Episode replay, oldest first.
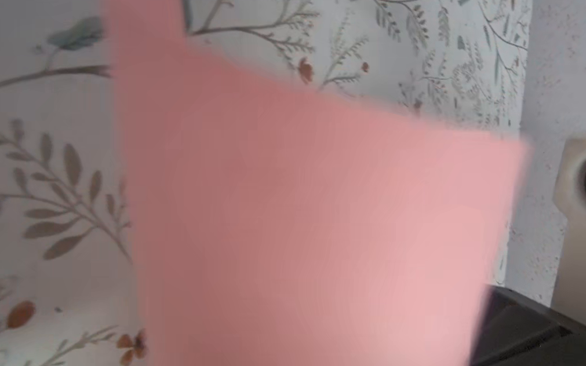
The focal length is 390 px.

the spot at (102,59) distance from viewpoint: 0.128 m.
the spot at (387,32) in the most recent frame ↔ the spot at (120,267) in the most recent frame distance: 0.212 m.
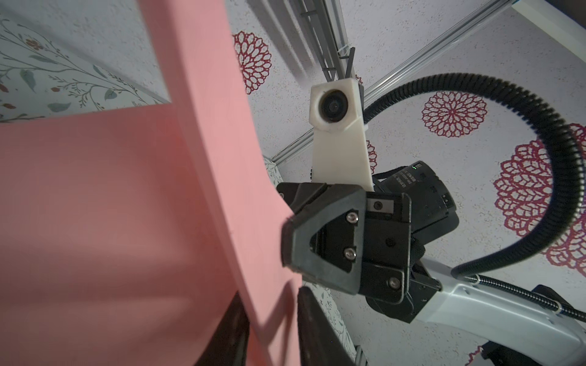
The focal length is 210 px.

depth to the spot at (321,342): 0.061 m.
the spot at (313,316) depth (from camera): 0.072 m.
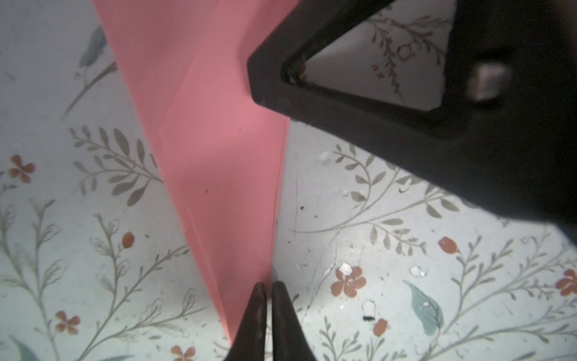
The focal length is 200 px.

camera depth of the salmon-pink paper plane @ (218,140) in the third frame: 0.086 m.
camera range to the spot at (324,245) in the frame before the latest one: 0.139 m.
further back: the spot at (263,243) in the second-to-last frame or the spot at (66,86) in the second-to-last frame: The spot at (66,86) in the second-to-last frame.
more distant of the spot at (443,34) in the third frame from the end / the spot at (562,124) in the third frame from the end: The spot at (562,124) in the third frame from the end.
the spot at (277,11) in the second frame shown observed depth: 0.449 m.
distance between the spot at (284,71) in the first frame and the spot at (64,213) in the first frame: 0.113 m.
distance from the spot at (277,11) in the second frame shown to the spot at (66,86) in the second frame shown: 0.406 m.
